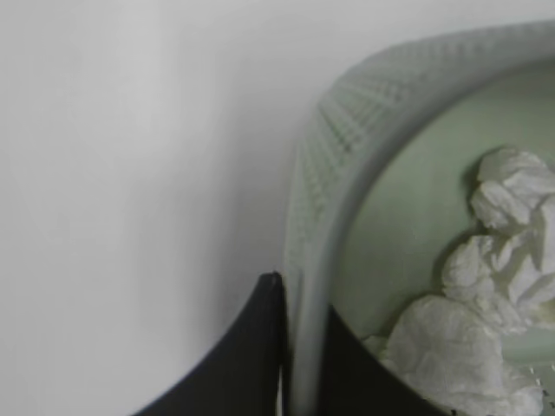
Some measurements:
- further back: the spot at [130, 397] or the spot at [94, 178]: spot at [130, 397]
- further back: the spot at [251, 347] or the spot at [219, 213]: spot at [219, 213]
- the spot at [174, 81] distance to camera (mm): 197
